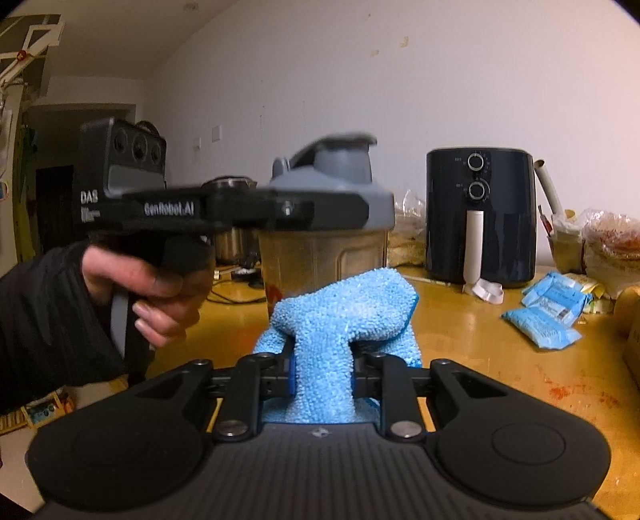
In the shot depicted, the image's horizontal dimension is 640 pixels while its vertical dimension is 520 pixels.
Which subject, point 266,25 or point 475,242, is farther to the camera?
point 266,25

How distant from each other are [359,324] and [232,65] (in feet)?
6.351

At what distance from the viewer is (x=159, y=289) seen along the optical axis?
173mm

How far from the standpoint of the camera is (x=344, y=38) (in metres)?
1.034

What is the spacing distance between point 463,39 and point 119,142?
1.208m

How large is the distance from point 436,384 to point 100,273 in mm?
206

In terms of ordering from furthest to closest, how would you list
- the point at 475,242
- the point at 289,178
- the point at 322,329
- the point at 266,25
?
the point at 266,25
the point at 475,242
the point at 289,178
the point at 322,329

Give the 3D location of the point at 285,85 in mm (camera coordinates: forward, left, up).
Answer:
(1272, 157, 924)

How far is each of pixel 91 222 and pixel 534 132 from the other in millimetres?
1141

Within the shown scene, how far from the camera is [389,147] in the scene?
1.059 meters

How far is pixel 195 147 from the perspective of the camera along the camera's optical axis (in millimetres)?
1785

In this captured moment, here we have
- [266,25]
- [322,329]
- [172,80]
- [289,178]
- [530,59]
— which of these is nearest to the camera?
[322,329]

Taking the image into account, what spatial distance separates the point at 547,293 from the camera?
0.396 meters

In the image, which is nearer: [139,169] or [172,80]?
[139,169]

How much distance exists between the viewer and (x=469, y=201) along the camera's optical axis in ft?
1.723

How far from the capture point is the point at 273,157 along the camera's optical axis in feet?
4.587

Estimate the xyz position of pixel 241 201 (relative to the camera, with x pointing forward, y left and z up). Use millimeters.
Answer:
(117, 31, 28)

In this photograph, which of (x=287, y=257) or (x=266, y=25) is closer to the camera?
(x=287, y=257)

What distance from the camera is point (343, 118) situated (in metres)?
1.142

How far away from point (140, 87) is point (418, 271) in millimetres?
3098

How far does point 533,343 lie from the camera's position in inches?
11.92

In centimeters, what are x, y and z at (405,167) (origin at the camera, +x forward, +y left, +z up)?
(104.1, -33.3, 38.7)

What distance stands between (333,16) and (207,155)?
44.95 inches
